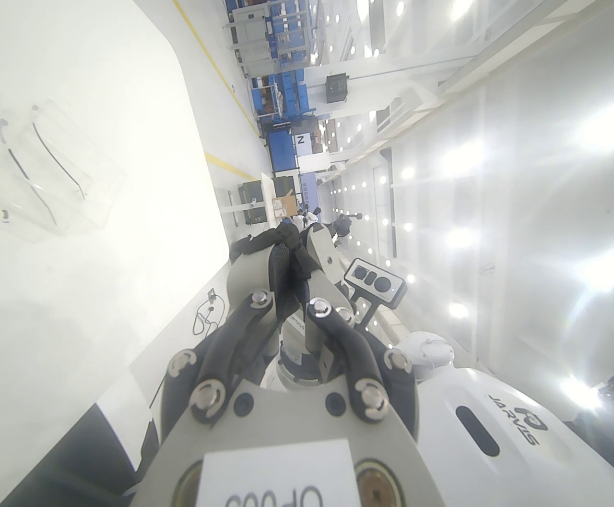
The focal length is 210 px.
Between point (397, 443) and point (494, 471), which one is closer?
point (397, 443)

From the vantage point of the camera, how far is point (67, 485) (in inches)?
17.34

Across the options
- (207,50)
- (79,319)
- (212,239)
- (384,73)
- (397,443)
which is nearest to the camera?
(397,443)

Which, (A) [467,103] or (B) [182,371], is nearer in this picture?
(B) [182,371]

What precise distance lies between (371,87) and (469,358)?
6.169 meters

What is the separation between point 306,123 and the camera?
6204 millimetres

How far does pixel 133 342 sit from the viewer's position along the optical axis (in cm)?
30.4

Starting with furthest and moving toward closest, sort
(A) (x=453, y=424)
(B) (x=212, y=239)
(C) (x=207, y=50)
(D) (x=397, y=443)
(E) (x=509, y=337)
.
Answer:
(E) (x=509, y=337) → (C) (x=207, y=50) → (B) (x=212, y=239) → (A) (x=453, y=424) → (D) (x=397, y=443)

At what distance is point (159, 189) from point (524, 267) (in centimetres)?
482.6

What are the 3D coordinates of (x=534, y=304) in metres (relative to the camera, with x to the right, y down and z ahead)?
(3.647, 0.798, 3.267)

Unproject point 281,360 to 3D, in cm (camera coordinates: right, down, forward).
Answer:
(-1.4, 11.4, 22.3)

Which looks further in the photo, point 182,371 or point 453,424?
point 453,424

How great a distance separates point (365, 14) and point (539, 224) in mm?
5377

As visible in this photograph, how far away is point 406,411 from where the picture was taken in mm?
64

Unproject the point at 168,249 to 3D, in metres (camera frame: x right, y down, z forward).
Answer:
(-0.246, -0.004, 0.414)

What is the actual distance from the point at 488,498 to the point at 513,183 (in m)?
4.591

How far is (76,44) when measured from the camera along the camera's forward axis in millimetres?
289

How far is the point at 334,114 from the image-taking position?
18.901ft

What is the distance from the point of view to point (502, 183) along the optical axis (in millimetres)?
3469

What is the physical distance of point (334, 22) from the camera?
508.2 cm

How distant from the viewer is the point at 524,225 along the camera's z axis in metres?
3.262

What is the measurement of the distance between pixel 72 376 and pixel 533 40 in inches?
207.93
